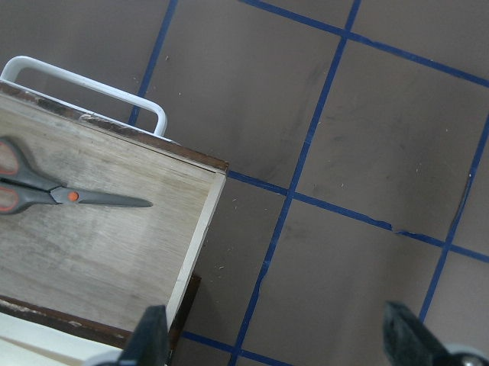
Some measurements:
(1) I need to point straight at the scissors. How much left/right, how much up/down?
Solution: 24.2 cm to the left and 3.2 cm up, then it's aligned.
